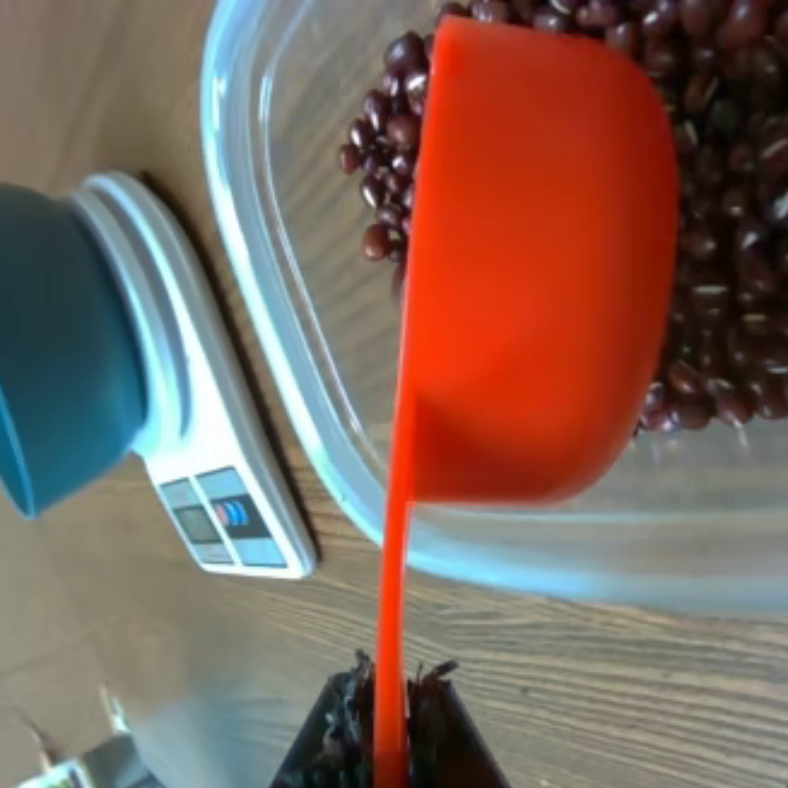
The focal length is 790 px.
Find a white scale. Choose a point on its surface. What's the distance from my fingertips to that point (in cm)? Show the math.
Where the fingertips would meet: at (408, 717), depth ≈ 9.5 cm
White scale: at (201, 444), depth ≈ 38.8 cm
Ahead = object depth - fingertip depth = 38.8 - 9.5 = 29.3 cm
Right of the fingertips ≈ -10.3 cm
Down from the fingertips ≈ -2.8 cm
Distance = √(ahead² + right² + down²) = √(29.3² + (-10.3)² + (-2.8)²) = 31.2 cm
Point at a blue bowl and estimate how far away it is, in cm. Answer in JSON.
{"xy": [13, 275], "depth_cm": 31.5}
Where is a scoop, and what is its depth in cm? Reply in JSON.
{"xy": [548, 179], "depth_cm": 9.3}
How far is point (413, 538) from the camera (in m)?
0.152
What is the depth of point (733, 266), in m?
0.130
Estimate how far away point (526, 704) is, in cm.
27.7
